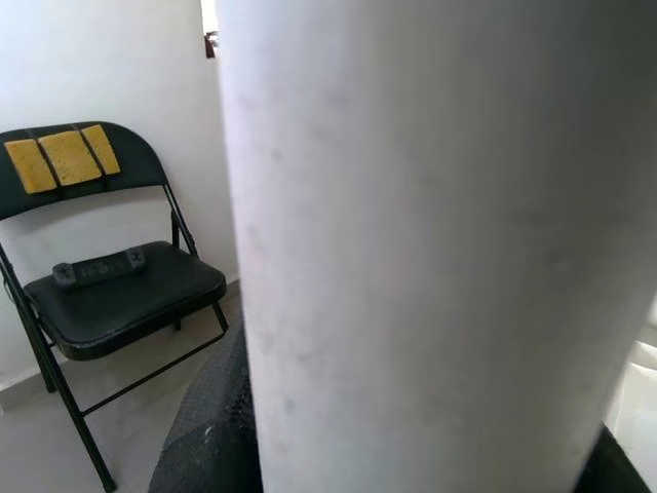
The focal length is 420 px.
Input: From the camera, how far is the spot at (275, 418)? Roughly is fine. Tell me briefly.
Output: About 3 inches from the camera.
Input: From where this photo was taken, how far away is the spot at (9, 179)? Roughly is fine. Tell me briefly.
Output: Close to 34 inches.
Input: From where this photo was taken, how far away is the spot at (414, 195)? Roughly is fine. Tell me briefly.
Output: 2 inches from the camera.
